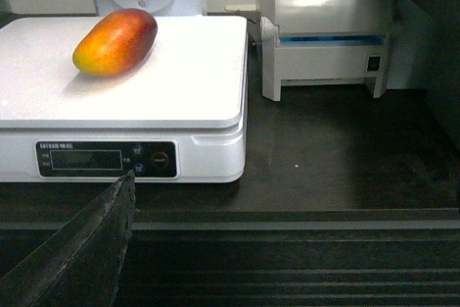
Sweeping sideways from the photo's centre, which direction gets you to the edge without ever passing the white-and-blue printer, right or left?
left

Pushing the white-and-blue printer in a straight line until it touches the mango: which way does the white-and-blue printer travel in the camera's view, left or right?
left

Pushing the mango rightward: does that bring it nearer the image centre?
yes

